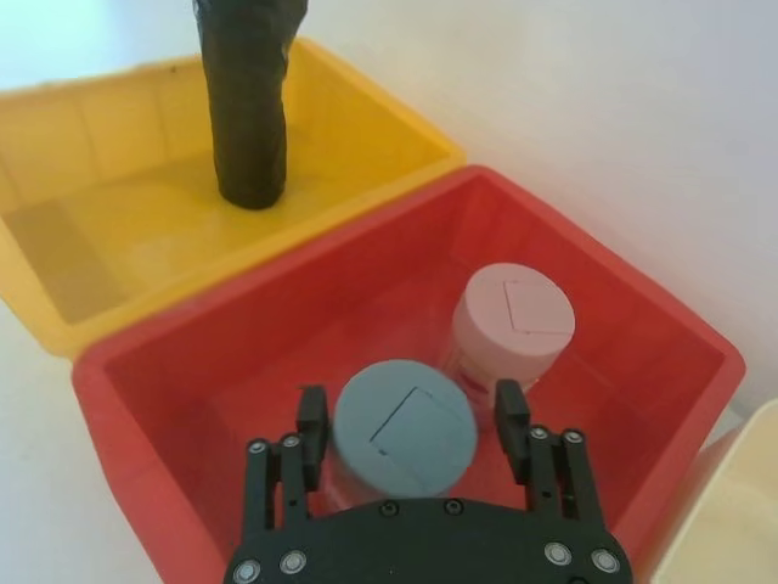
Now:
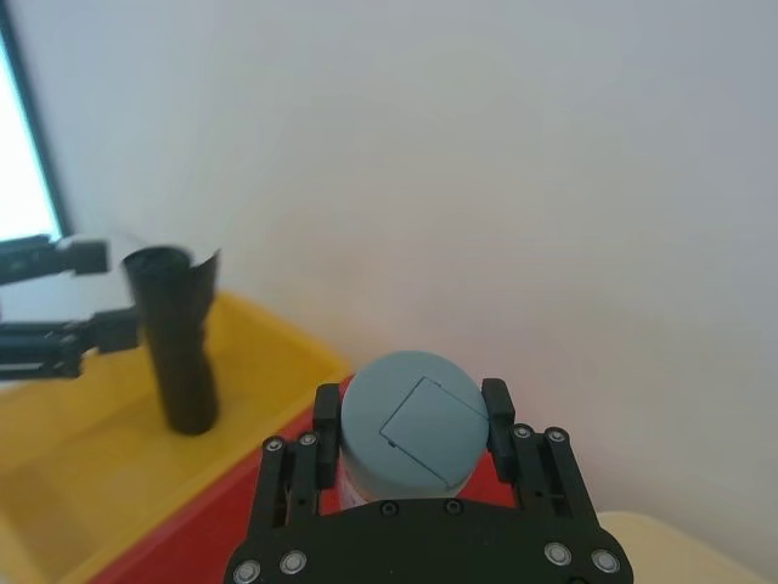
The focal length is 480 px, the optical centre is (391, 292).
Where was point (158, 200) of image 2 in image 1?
out of view
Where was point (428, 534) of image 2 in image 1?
on the gripper
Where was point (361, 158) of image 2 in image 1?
out of view
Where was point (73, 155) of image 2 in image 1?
out of view
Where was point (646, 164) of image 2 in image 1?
out of view
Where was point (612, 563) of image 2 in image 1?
on the gripper
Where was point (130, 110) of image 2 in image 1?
out of view
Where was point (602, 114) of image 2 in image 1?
out of view
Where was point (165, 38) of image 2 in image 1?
out of view
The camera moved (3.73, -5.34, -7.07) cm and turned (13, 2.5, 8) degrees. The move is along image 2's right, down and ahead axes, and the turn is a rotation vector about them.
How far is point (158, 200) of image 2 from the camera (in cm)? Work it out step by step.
In image 1: out of view, so can't triangulate
Estimated depth ~ 50.5 cm
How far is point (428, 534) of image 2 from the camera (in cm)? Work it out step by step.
In image 1: it moves with the camera, so can't triangulate
Estimated depth ~ 10.4 cm
